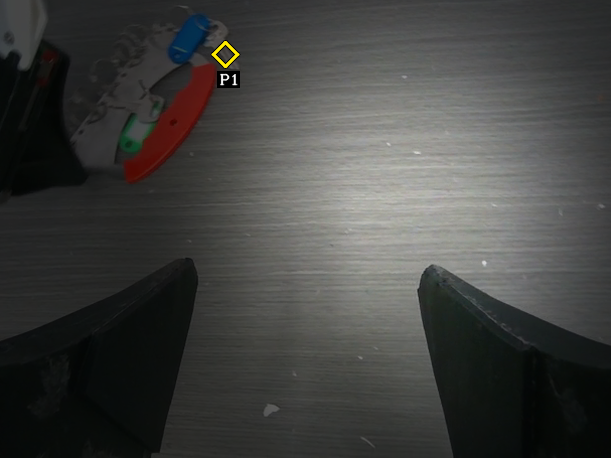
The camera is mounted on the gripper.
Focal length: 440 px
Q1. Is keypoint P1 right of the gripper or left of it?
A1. For alignment with keypoint P1, the direction of travel is left.

